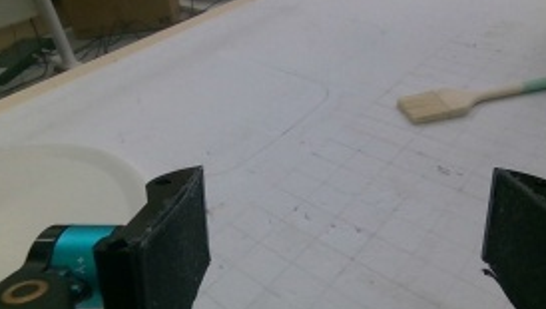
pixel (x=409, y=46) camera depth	41 cm
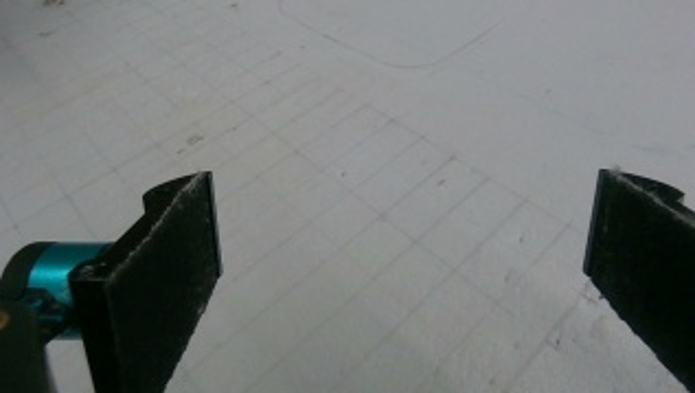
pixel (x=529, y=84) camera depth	25 cm
